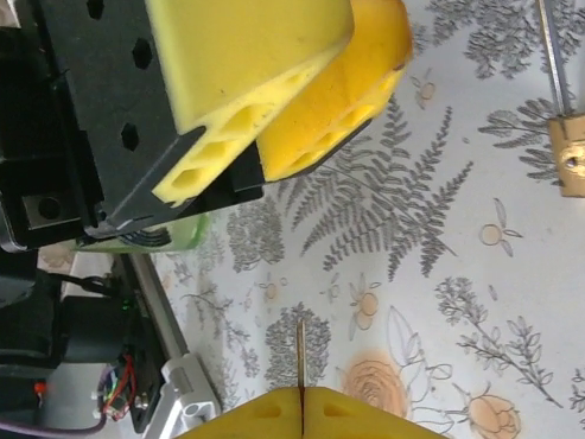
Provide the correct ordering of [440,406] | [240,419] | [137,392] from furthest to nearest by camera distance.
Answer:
[137,392] > [440,406] > [240,419]

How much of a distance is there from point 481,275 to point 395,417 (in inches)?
4.40

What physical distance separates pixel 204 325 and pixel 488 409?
22.7 cm

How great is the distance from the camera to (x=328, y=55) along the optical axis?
0.092m

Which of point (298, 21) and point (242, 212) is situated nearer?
point (298, 21)

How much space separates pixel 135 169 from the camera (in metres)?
0.099

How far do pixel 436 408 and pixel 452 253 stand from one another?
0.061 m

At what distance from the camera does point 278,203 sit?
0.290 meters

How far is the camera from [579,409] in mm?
138

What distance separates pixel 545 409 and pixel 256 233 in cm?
19.7

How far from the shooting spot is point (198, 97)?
0.284 ft

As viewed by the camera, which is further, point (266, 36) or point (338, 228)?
point (338, 228)

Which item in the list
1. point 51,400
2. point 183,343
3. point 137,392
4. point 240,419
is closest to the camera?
point 240,419

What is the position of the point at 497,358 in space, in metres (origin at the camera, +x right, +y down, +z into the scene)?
(0.073, 0.049, 0.161)

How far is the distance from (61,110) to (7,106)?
1.2cm

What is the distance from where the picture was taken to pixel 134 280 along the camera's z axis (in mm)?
471

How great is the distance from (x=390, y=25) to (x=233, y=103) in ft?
0.164

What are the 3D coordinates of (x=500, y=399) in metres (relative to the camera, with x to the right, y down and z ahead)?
(0.073, 0.063, 0.158)

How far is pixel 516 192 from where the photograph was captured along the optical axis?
167mm

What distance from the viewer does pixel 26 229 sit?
122 mm

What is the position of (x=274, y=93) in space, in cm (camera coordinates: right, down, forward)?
(-0.4, -2.5, 9.4)

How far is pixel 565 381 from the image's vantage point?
0.468 feet

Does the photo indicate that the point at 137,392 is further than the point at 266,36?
Yes
